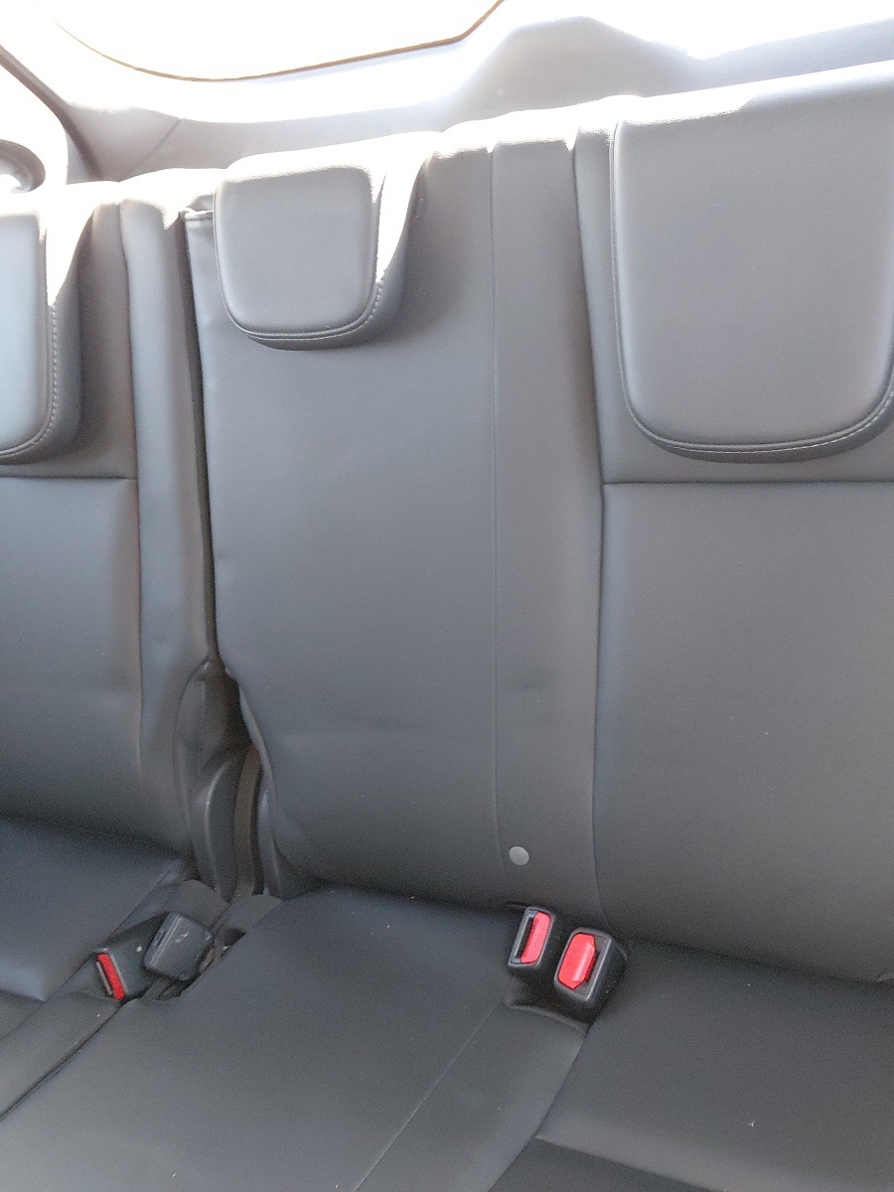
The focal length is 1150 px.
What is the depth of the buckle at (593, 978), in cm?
84.8
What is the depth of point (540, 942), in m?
0.864
